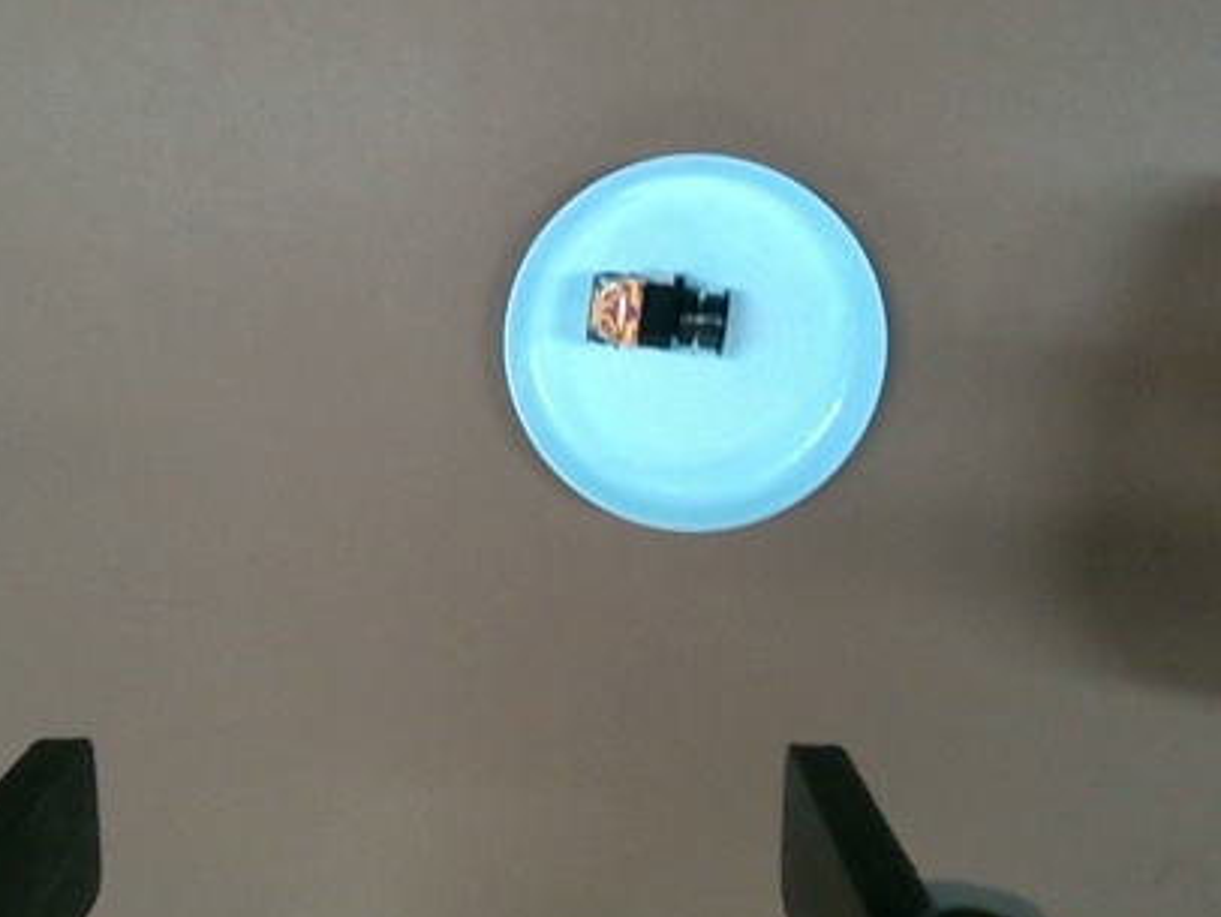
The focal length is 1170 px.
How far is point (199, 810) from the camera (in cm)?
66.0
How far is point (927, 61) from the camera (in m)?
0.561
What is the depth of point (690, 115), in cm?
57.7
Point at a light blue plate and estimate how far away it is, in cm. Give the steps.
Pixel: (669, 437)
Edges: (503, 342), (885, 342)
Apparent span = 885 - 503 = 382 px
True span ~ 18.7 cm
Distance = focal length * true span / apparent span = 1170 * 18.7 / 382 = 57.3 cm
